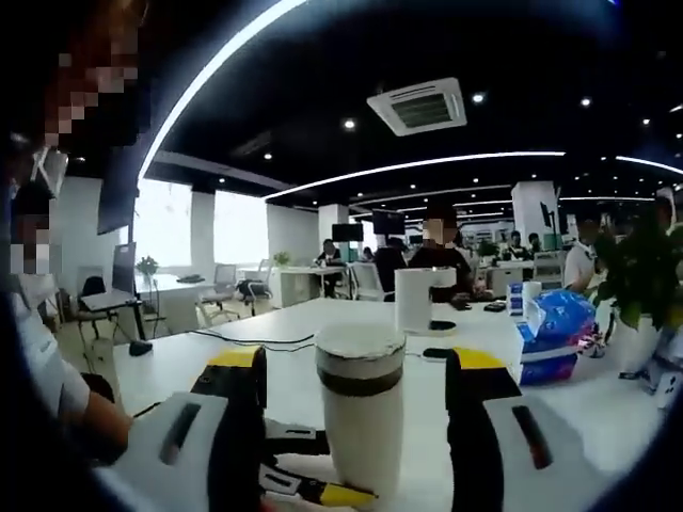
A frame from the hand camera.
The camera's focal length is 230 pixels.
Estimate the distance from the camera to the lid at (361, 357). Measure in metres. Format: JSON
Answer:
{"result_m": 0.11}
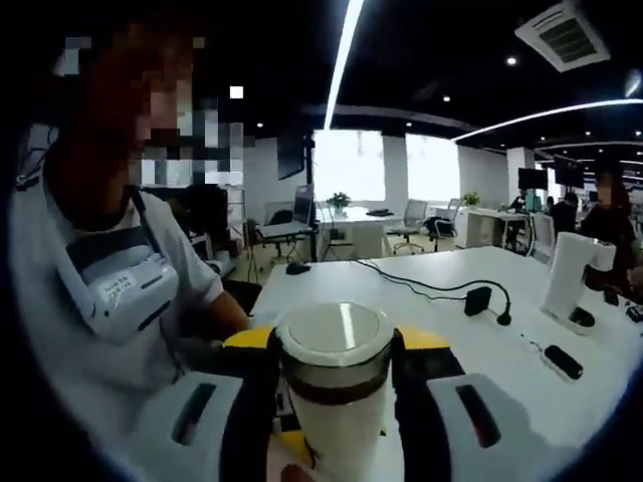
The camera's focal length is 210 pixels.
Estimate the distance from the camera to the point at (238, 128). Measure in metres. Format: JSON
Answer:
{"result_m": 3.13}
